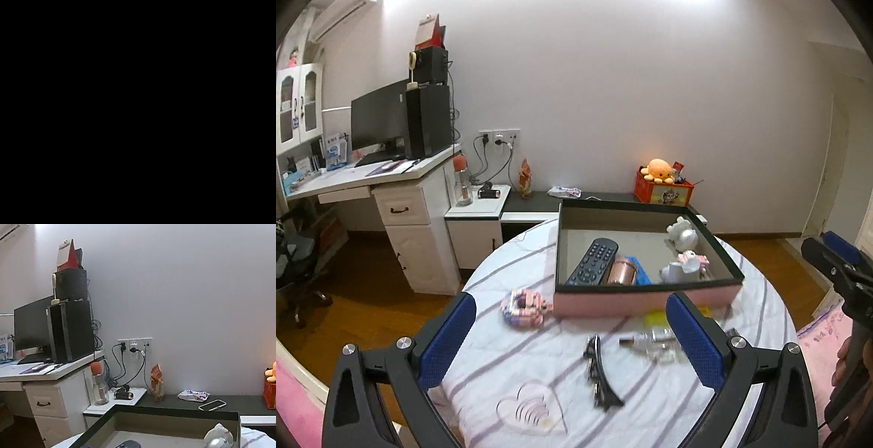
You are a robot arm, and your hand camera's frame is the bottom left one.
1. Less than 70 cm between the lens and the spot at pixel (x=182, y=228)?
no
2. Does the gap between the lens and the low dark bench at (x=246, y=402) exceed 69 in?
no
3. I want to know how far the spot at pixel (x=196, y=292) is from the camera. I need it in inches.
49.4
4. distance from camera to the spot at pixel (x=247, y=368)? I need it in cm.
119.0
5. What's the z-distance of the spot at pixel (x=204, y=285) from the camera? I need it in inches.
48.5
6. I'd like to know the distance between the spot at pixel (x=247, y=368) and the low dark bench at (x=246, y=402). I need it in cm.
21.5
